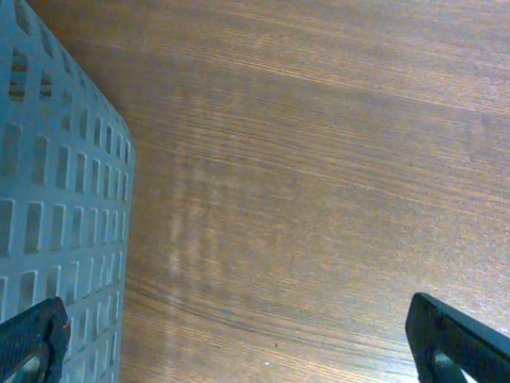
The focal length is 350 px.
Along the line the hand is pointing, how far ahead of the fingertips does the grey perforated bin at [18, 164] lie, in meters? 0.08 m
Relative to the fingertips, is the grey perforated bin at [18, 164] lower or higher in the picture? higher
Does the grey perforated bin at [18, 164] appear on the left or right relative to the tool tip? left
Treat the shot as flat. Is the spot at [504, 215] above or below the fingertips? above
